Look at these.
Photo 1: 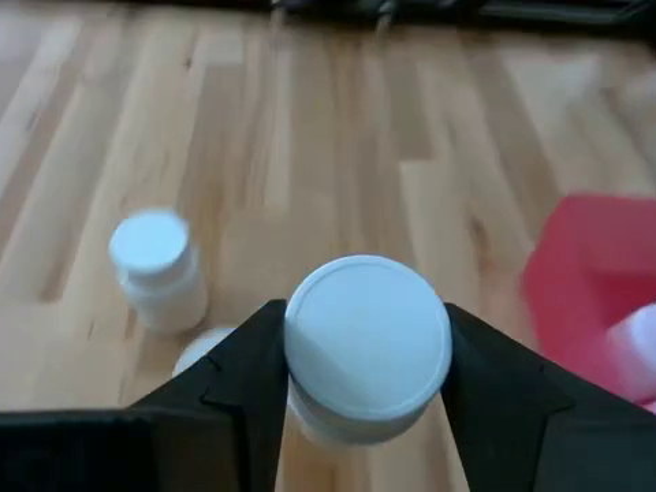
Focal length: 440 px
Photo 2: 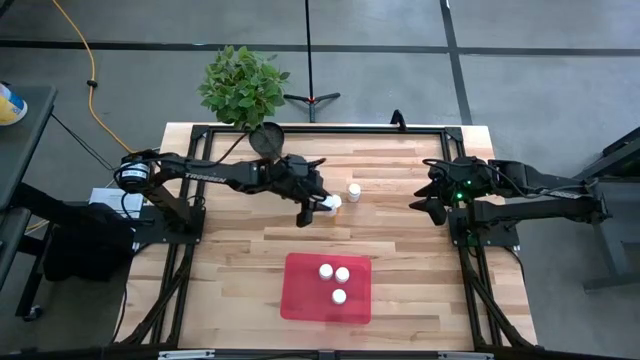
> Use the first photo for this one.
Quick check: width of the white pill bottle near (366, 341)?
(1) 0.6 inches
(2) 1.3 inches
(2) 1.3 inches
